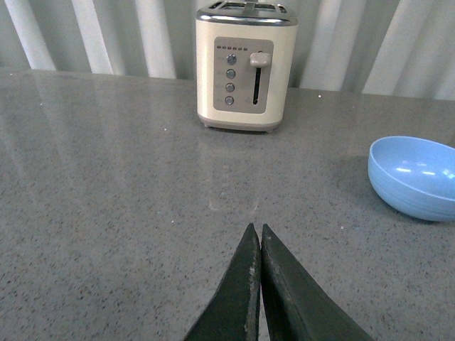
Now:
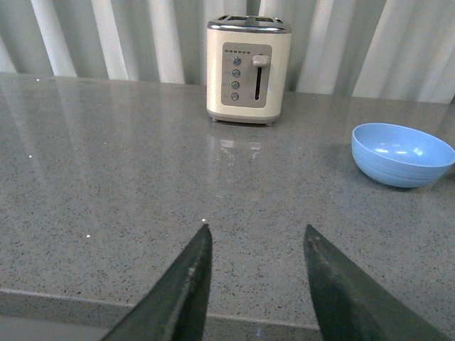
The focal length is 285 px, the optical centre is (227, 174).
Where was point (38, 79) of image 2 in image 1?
[11, 74]
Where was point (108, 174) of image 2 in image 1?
[75, 202]
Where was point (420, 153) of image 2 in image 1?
[452, 175]
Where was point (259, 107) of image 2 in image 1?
[258, 113]
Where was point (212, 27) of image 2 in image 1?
[201, 18]
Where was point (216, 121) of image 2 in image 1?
[208, 127]
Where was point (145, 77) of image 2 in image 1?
[131, 71]
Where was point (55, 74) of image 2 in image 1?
[32, 68]
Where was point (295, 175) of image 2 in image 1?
[300, 202]
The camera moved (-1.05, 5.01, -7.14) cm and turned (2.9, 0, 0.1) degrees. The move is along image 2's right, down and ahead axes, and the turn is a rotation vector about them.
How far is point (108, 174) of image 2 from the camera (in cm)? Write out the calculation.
Match in image 1: (75, 202)
Lens distortion: small
With the camera's turn undone = (75, 202) rotated by (-2.9, 0, -0.1) degrees = (74, 217)
Disparity in y = 217 − 174 = 43 px
Pixels from centre = 217 − 174 = 43 px
Depth = (focal length × move down − pixels from centre × move ahead) ÷ disparity = (285 × 5.01 − 43 × (-7.14)) ÷ 43 = (1427.85 − (-307.02)) ÷ 43 = 1734.87 ÷ 43 = 40.3 cm
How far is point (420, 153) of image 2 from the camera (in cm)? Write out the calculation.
Match in image 1: (452, 175)
Lens distortion: small
With the camera's turn undone = (452, 175) rotated by (-2.9, 0, -0.1) degrees = (452, 189)
Disparity in y = 189 − 153 = 36 px
Pixels from centre = 189 − 174 = 15 px
Depth = (focal length × move down − pixels from centre × move ahead) ÷ disparity = (285 × 5.01 − 15 × (-7.14)) ÷ 36 = (1427.85 − (-107.1)) ÷ 36 = 1534.95 ÷ 36 = 42.6 cm
